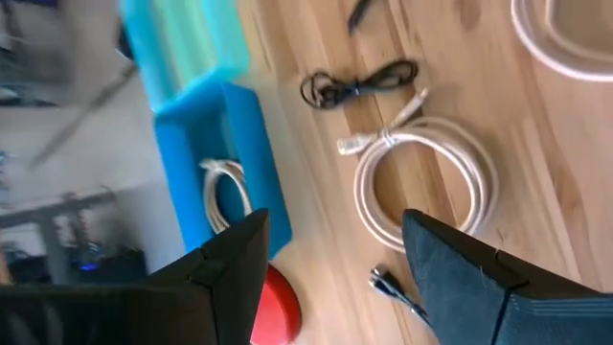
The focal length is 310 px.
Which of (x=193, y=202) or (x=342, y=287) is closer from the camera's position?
(x=342, y=287)

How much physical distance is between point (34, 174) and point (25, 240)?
5.960 ft

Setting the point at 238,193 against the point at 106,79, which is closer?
the point at 238,193

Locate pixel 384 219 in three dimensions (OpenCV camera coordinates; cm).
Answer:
(8.8, 5.2, 35.9)

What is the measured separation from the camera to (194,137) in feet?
1.79

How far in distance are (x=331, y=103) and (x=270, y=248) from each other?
206 mm

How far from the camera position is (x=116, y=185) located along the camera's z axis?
2687 millimetres

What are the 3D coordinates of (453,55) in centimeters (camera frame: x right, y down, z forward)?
(14.0, -11.6, 29.8)

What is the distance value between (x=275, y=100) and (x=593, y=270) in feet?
1.27

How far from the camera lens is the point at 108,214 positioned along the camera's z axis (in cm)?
287.3

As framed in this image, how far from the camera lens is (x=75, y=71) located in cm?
280.6

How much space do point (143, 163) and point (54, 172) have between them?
2045 millimetres

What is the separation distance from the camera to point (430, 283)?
8.5 cm

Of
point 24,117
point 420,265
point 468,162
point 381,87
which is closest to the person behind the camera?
point 420,265

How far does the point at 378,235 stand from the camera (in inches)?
14.26

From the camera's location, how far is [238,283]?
76 mm

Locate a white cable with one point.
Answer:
[222, 192]

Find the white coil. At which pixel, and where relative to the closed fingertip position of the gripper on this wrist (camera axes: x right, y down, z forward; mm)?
(420, 182), offset (113, -11, 228)

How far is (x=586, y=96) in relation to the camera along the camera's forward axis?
24.8 centimetres
